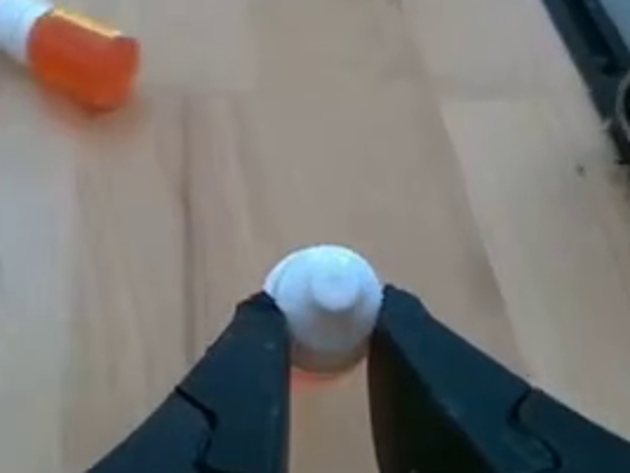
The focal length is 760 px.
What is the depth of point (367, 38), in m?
0.218
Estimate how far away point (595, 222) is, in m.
0.180
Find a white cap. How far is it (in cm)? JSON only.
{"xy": [318, 300], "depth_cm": 9.4}
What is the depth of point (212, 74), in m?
0.206
